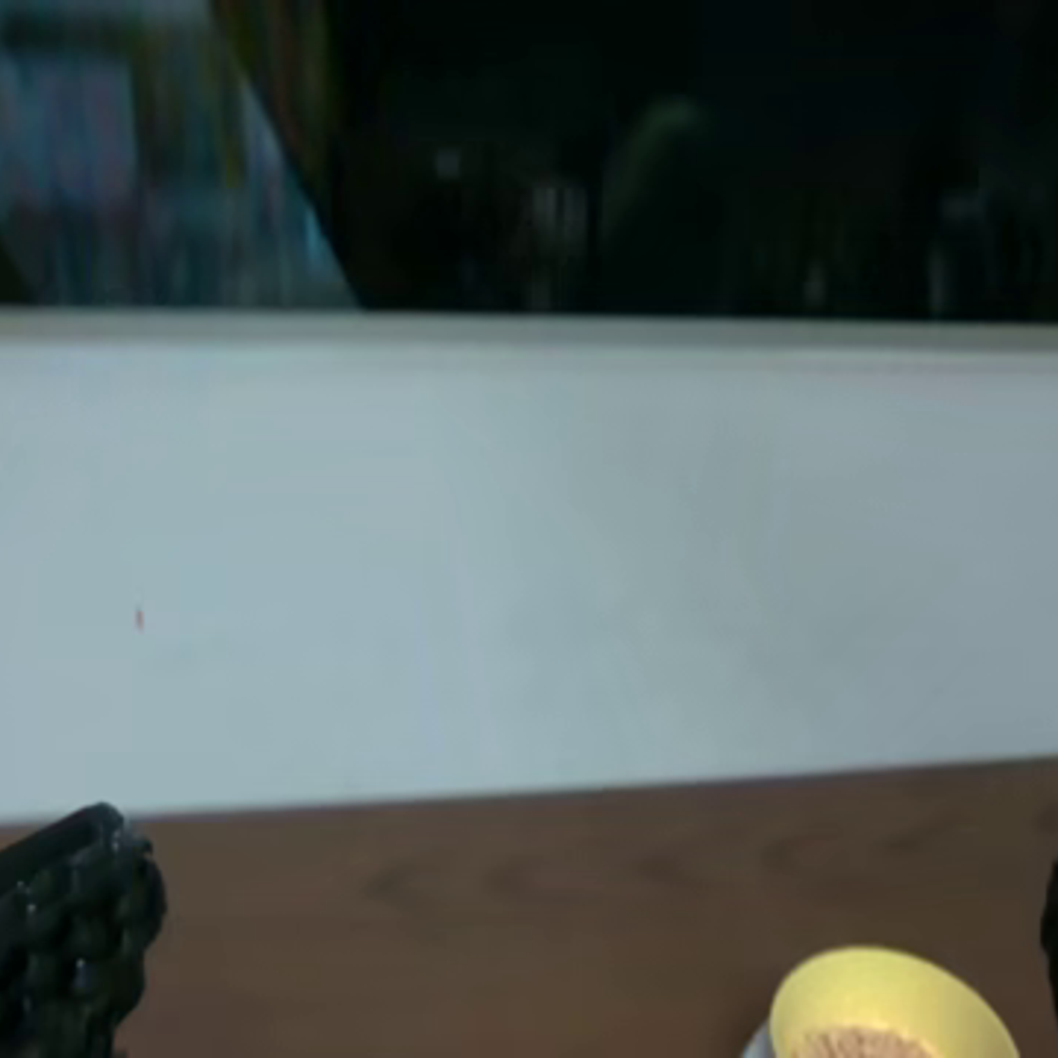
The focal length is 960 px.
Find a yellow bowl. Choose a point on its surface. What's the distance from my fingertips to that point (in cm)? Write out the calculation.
Where the fingertips would meet: pixel (600, 867), depth ≈ 9.5 cm
Yellow bowl: pixel (853, 985), depth ≈ 51.4 cm
Ahead = object depth - fingertip depth = 51.4 - 9.5 = 41.9 cm
Right of the fingertips ≈ 13.3 cm
Down from the fingertips ≈ 21.3 cm
Distance = √(ahead² + right² + down²) = √(41.9² + 13.3² + 21.3²) = 48.8 cm
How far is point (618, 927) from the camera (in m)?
0.64
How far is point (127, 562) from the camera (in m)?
0.68
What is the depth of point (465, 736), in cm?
76.7
